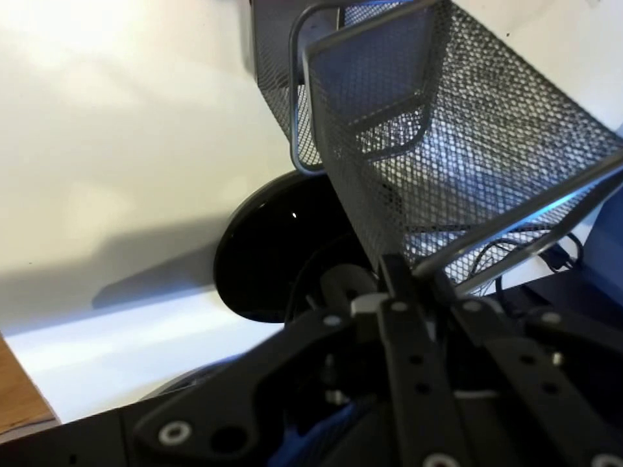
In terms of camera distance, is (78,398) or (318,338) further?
(78,398)

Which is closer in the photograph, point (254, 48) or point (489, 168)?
point (489, 168)

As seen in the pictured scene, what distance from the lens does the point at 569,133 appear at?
159 mm

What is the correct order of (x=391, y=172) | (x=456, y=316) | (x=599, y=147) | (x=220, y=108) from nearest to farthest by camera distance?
(x=456, y=316), (x=599, y=147), (x=391, y=172), (x=220, y=108)

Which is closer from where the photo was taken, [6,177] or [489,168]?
[489,168]

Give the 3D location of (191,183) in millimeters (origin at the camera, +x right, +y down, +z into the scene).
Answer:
(-99, -42, 397)

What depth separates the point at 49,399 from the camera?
0.475 metres

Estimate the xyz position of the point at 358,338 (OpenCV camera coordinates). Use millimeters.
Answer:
(12, 27, 121)

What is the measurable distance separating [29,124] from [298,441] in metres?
0.306

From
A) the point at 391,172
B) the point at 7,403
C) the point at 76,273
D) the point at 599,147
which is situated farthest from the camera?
the point at 7,403

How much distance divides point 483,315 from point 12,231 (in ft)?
1.175

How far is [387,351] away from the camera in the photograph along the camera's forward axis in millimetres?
100

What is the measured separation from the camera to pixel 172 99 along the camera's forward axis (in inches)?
13.75

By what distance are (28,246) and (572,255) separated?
2.177 feet

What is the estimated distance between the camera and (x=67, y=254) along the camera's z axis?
15.32 inches

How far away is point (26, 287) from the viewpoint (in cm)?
39.1

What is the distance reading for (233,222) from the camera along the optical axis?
1.392ft

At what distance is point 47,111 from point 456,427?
1.098ft

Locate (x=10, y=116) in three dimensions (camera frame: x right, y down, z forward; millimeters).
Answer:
(-195, -76, 314)

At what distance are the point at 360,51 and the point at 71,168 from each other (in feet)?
0.829

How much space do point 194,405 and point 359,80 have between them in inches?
5.64

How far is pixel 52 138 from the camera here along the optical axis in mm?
332

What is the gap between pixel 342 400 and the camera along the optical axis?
0.403 ft
